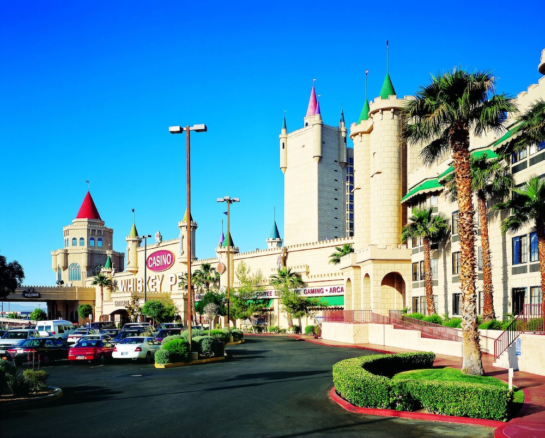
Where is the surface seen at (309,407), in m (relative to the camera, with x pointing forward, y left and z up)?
(15.25, -0.97, -4.92)

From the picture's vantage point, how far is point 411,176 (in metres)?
47.5

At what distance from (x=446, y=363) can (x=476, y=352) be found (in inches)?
252

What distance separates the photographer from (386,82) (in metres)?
51.7

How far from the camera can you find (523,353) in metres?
22.2

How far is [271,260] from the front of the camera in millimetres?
79312

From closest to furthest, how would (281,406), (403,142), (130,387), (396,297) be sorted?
(281,406), (130,387), (403,142), (396,297)

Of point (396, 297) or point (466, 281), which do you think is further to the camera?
point (396, 297)

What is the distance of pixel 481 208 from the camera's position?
31297 millimetres

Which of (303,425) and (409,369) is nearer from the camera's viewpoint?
(303,425)

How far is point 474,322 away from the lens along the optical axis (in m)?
20.1

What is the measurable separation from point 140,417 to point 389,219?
37409 millimetres

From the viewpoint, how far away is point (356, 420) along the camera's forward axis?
44.4 ft

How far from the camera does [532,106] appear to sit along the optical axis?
92.5ft

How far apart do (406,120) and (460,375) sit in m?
10.4

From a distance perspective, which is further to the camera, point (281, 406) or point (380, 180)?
point (380, 180)

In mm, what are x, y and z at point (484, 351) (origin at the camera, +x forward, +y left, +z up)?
(28891, -10499, -6523)

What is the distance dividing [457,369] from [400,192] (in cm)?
2951

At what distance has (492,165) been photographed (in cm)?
3045

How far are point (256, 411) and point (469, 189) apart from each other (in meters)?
11.6

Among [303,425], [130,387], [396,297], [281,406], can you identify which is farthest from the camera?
[396,297]

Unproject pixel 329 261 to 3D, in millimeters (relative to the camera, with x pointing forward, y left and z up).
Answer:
(68562, -6684, -4925)

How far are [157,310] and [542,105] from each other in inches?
2457
